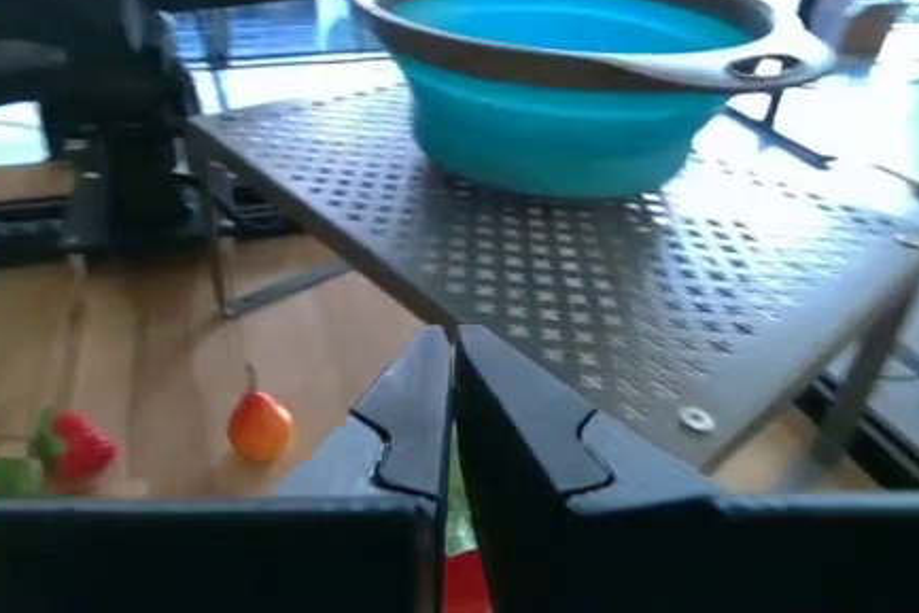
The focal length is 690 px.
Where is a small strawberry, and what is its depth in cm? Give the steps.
Pixel: (71, 444)
Opposite edges: (40, 421), (97, 474)
Size in pixels = √((97 - 40)² + (474 - 421)²) = 78 px
Physical size ≈ 3.8 cm
Distance = focal length · physical size / size in pixels = 690 · 3.8 / 78 = 33.6 cm
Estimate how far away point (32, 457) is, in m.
0.323
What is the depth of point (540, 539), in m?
0.064
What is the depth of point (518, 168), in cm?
29.3
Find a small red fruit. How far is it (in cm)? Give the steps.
Pixel: (259, 421)
Opposite edges: (235, 408), (292, 427)
Size in pixels = √((292 - 235)² + (427 - 408)²) = 60 px
Physical size ≈ 3.0 cm
Distance = focal length · physical size / size in pixels = 690 · 3.0 / 60 = 34.5 cm
